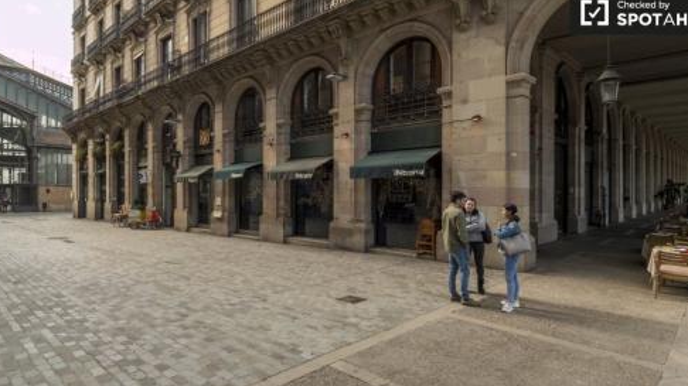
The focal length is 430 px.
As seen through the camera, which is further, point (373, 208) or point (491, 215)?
point (373, 208)

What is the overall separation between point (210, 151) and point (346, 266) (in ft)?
36.6

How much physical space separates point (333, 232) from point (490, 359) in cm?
876

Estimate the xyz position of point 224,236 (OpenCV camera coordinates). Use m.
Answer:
(-4.76, 1.73, 16.78)

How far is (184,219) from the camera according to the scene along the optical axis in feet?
63.7

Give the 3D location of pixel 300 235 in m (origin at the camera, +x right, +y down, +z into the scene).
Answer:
(-1.53, 1.47, 14.93)

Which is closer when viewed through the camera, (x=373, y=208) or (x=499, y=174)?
(x=499, y=174)

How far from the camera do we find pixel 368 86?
12.7 metres

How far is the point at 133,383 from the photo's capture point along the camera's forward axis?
386 centimetres

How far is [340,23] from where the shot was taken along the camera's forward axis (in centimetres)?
1250

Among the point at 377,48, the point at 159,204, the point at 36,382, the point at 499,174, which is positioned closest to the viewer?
the point at 36,382

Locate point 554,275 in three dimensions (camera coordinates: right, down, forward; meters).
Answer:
(4.28, 1.67, 9.10)

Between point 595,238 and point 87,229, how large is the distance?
2135 cm

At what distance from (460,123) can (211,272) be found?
6723 mm

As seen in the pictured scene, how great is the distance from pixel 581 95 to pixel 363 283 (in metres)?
12.4

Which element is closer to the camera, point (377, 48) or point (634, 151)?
point (377, 48)

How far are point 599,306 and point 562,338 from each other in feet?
6.28

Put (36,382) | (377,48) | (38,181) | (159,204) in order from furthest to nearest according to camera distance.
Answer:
(38,181)
(159,204)
(377,48)
(36,382)

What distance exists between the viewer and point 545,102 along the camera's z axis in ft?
45.4

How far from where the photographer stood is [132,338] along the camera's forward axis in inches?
198

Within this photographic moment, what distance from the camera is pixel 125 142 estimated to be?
2447 centimetres

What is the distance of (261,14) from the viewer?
15.4 meters

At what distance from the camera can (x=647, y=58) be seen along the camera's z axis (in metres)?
14.2
